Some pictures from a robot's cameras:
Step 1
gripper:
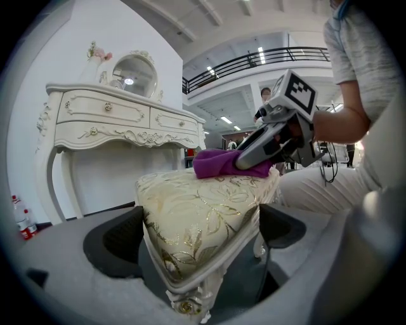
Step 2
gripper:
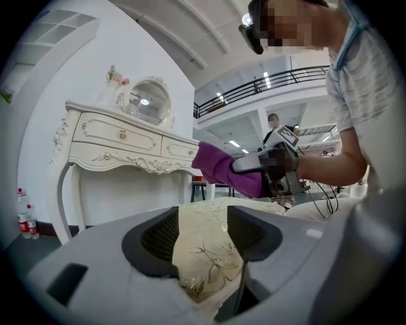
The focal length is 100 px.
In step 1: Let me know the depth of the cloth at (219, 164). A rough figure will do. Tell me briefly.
About 6 in.
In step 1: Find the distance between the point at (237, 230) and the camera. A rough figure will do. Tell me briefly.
I'd say 3 in.
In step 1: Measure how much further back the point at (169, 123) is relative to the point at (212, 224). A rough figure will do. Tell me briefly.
About 18 in further away.
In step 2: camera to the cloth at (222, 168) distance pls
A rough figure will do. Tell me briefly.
Estimated at 7 in.
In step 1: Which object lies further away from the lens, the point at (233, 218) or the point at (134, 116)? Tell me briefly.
I'd go with the point at (134, 116).
